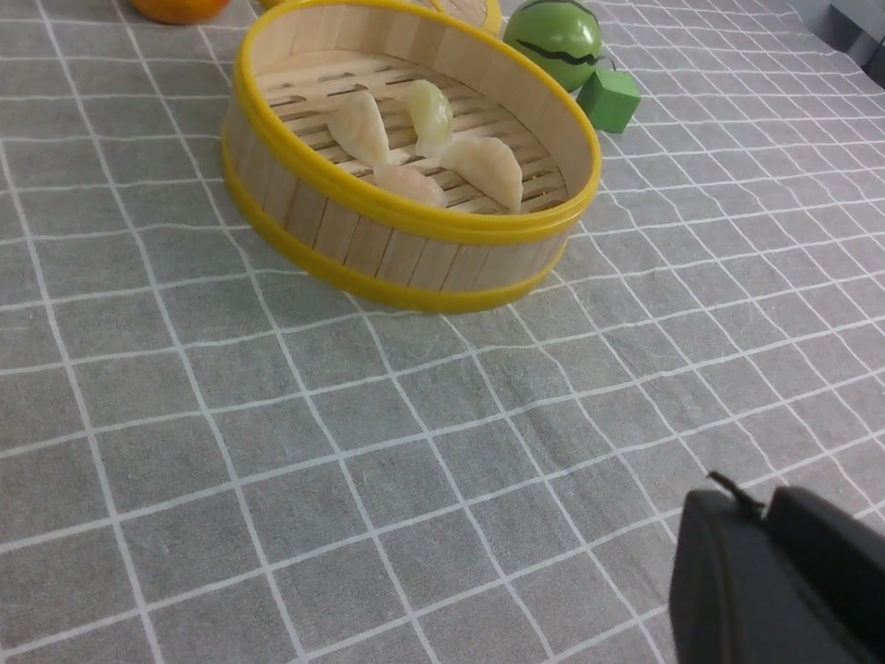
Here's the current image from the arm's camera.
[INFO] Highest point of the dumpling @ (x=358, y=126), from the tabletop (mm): 49
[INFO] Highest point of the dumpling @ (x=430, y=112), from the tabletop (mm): 52
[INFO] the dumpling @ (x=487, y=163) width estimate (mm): 30
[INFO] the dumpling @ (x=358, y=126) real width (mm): 30
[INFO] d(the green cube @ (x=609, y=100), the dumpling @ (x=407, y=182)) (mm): 255
